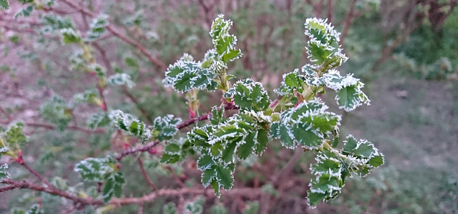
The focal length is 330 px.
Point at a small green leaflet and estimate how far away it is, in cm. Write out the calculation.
Pixel: (305, 125)
Opposite edges: (272, 135), (339, 115)
Apparent size = √((339 - 272)² + (135 - 115)²) = 70 px
Real size ≈ 2.1 cm
Depth = focal length × real size / apparent size = 330 × 2.1 / 70 = 9.9 cm
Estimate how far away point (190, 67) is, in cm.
13.1
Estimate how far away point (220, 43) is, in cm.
11.8
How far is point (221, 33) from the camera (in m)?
0.12
